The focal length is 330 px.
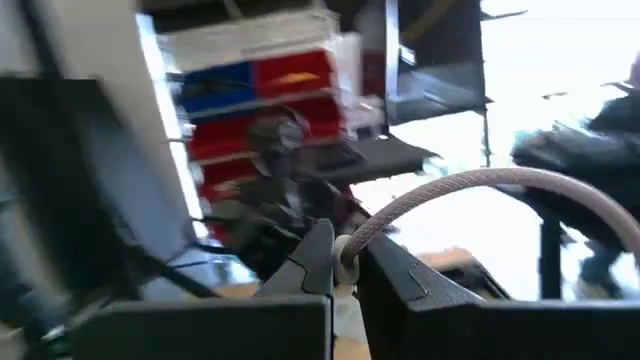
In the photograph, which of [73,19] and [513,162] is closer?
[513,162]

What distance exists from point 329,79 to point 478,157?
178.0cm

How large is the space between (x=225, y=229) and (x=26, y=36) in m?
2.476

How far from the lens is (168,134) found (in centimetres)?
254.1

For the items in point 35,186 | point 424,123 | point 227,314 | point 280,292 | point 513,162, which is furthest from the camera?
point 424,123

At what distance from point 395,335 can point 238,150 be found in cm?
232.3

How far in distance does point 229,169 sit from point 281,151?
6.361 ft

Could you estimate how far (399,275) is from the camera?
7.0 centimetres

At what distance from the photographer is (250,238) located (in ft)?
0.976

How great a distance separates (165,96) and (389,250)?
2.785 meters

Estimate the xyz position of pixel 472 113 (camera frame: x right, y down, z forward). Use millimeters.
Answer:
(1477, -656, 3151)

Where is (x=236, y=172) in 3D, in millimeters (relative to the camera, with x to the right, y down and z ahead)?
(-608, -62, 2365)

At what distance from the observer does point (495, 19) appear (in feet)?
9.806

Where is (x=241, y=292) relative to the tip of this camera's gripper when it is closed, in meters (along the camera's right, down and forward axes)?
(-0.213, 0.267, 0.725)

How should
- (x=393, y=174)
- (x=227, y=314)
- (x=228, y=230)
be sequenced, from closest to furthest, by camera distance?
(x=227, y=314) < (x=228, y=230) < (x=393, y=174)

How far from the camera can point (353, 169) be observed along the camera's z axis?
3.238ft

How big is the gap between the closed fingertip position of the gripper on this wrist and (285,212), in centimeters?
23.2

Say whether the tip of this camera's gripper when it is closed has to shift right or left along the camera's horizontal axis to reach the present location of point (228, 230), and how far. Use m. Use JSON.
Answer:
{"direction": "left", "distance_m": 0.109}

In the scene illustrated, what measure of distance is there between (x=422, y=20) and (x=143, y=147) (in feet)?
8.760

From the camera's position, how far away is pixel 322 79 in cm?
243.8

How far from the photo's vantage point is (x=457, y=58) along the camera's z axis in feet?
10.040

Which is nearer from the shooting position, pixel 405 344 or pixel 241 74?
pixel 405 344

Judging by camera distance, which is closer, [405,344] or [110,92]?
[405,344]

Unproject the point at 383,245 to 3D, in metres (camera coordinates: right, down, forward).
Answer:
(0.017, 0.017, 0.086)

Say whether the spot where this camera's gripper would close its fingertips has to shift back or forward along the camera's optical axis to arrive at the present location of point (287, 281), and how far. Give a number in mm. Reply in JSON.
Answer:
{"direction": "back", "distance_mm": 43}

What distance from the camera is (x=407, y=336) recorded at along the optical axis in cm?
6.2

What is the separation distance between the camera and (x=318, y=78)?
7.977 feet
